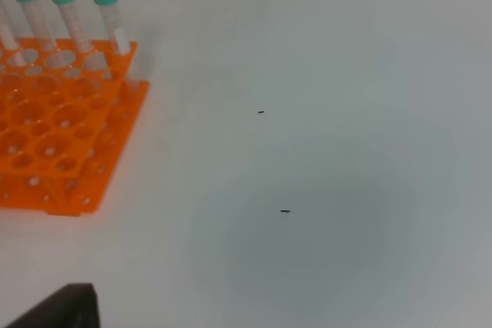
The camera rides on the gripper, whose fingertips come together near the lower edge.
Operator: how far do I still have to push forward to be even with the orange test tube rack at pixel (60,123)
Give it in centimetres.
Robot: 36.5cm.
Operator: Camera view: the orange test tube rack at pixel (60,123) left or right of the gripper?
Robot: Left.
